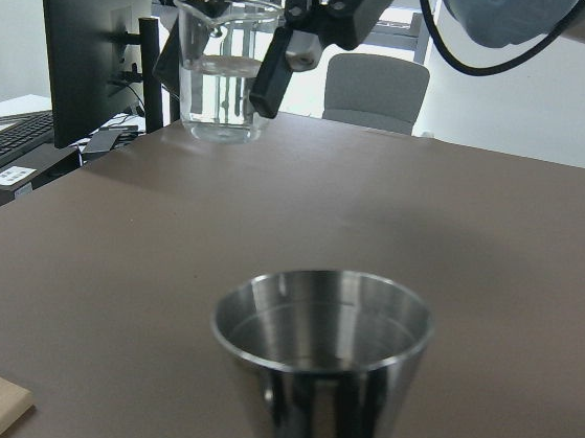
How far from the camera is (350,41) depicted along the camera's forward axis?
0.233 metres

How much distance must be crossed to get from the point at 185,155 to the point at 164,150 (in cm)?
5.2

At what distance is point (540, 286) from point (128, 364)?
0.545 metres

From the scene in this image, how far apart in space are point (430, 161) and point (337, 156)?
0.686ft

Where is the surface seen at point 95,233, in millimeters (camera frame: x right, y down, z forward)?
(-281, 21, 686)

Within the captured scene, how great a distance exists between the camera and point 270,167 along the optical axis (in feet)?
3.170

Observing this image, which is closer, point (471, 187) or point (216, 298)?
point (216, 298)

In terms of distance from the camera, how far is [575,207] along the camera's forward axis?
93.9 centimetres

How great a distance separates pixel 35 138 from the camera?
1160mm

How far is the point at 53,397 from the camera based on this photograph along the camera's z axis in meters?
0.436

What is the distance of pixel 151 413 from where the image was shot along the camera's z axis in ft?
1.421

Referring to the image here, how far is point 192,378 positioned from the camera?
0.473m

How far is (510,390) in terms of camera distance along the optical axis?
505mm

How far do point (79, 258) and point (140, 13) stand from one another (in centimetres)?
73.7

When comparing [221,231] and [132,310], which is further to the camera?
[221,231]

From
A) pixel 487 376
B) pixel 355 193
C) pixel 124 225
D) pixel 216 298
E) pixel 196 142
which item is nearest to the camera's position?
pixel 487 376

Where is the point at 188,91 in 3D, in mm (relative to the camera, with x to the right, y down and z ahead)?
(-48, -60, 226)

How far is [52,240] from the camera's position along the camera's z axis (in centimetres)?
65.8

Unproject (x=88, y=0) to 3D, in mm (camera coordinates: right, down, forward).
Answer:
(-370, -397, 866)

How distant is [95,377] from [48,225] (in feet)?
1.042

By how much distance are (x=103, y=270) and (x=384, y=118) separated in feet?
5.921

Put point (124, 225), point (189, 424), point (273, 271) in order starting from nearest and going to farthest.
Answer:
point (189, 424)
point (273, 271)
point (124, 225)
